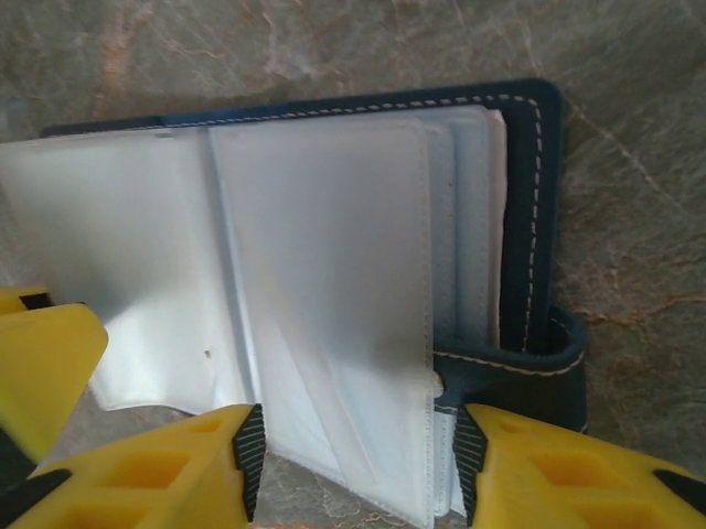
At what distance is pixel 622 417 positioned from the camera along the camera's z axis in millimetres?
85

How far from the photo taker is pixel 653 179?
0.07 m

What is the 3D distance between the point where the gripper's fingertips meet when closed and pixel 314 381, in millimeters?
21

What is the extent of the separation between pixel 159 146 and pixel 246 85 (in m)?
0.03

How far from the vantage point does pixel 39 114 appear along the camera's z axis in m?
0.16

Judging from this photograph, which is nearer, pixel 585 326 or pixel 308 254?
pixel 585 326

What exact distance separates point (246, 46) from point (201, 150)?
28 millimetres

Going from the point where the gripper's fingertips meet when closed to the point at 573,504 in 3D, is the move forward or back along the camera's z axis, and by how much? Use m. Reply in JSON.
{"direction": "back", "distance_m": 0.038}

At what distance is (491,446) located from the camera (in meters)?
0.07

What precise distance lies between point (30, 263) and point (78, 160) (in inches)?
4.76

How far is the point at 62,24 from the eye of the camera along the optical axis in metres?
0.14

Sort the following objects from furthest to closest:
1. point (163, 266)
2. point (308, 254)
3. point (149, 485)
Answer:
point (163, 266), point (308, 254), point (149, 485)

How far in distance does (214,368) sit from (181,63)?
0.293 ft

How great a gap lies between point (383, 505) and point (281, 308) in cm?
5.7

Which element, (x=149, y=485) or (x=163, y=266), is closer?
(x=149, y=485)

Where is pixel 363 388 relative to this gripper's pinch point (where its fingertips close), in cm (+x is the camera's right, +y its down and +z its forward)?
(0.1, -0.5, 0.7)

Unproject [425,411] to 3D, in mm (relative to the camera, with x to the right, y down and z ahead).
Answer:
(14, 32, 91)

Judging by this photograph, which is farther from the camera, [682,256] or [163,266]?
[163,266]

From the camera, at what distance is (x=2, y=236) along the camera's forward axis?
209 millimetres

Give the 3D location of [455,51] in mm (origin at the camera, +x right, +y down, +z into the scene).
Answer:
(18, -40, 81)

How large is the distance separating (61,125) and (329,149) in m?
0.12

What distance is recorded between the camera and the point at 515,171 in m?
0.08

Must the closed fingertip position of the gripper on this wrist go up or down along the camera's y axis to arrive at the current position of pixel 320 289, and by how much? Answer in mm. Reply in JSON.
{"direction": "up", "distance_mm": 29}

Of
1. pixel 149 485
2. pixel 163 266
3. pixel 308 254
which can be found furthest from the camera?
pixel 163 266

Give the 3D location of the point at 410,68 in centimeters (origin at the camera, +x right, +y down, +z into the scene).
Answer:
(1.1, -3.8, 8.6)

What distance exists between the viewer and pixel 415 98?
8.6 centimetres

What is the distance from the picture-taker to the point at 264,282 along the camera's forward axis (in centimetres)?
11.2
